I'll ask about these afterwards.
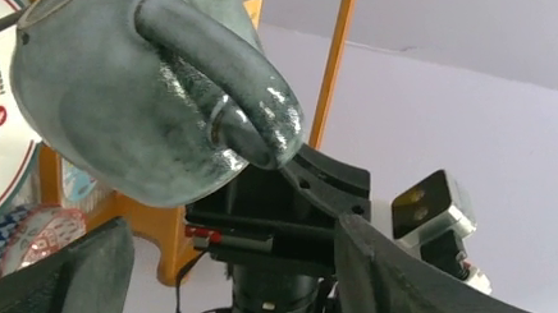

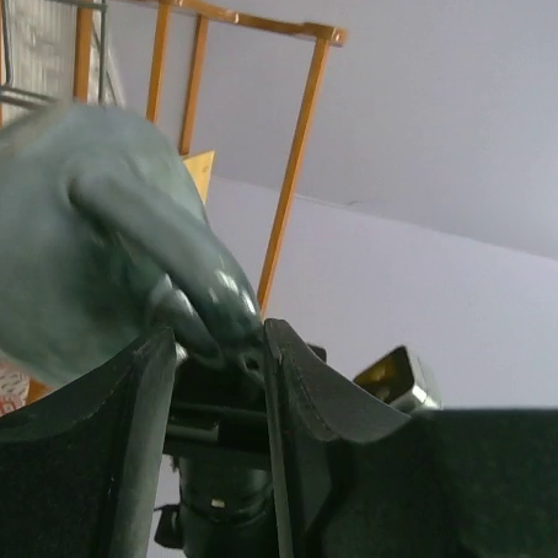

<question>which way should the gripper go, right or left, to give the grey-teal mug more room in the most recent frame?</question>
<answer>right</answer>
